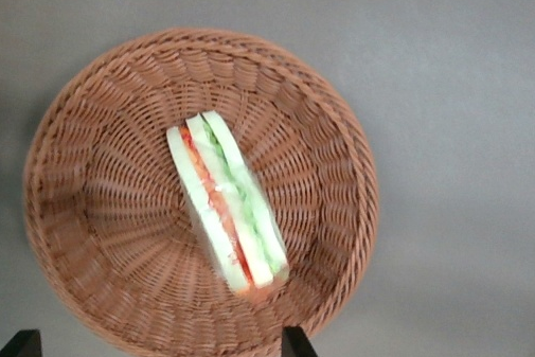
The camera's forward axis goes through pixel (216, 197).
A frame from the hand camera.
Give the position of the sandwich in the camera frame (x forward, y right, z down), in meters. (0.282, 0.010, 0.009)
